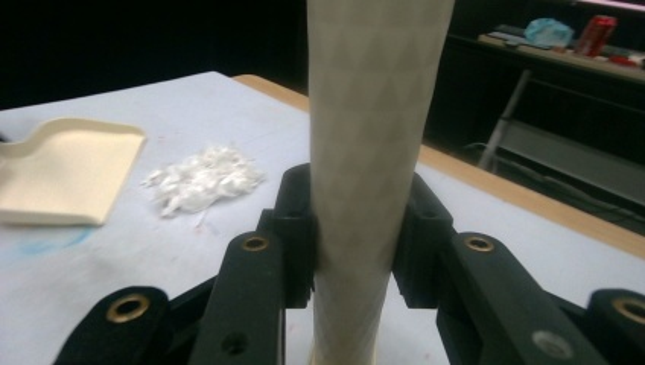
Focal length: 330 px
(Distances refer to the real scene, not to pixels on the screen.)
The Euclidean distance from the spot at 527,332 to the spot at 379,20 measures 0.053 meters.
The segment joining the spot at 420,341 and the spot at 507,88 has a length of 1.570 meters.
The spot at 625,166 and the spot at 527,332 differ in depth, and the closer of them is the spot at 527,332.
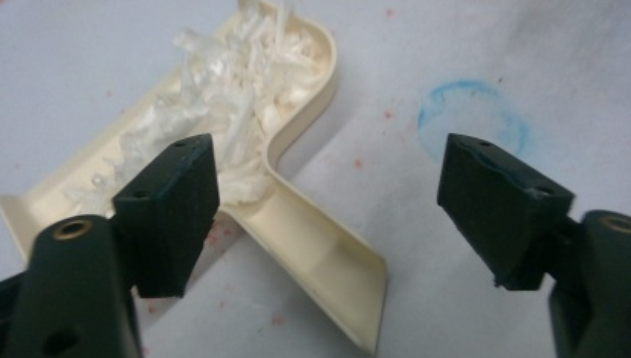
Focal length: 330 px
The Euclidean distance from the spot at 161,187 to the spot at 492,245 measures 0.076 meters.
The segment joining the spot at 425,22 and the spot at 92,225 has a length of 0.184 meters.
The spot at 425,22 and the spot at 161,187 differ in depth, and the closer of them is the spot at 161,187.
